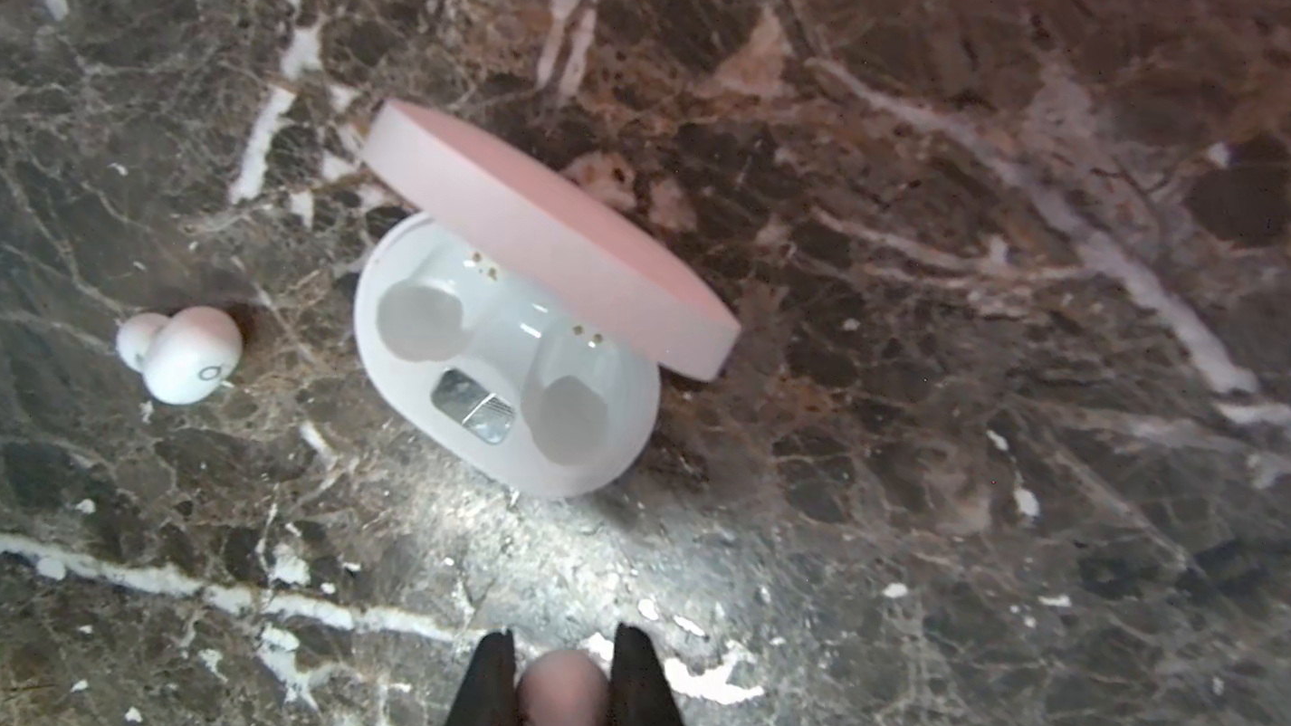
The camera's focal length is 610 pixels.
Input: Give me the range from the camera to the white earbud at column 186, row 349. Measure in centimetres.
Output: 12.5 centimeters
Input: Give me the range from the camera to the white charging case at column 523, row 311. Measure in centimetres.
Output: 10.8 centimeters
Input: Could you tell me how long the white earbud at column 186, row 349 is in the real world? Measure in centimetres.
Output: 2.6 centimeters
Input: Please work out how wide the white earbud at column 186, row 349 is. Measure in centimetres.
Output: 1.8 centimeters
